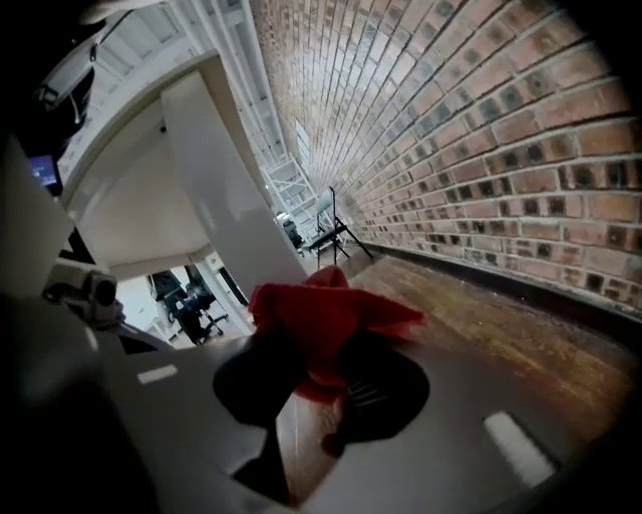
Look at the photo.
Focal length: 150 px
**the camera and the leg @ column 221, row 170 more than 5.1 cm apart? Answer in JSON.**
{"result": true}

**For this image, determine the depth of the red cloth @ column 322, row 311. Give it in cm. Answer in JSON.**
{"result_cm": 8.7}

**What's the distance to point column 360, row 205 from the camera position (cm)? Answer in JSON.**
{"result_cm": 122.9}

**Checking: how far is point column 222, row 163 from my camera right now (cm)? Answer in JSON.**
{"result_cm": 9.3}

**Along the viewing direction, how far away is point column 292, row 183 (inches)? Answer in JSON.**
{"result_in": 110.1}

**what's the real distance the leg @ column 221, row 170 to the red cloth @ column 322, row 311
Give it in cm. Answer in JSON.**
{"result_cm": 12.6}

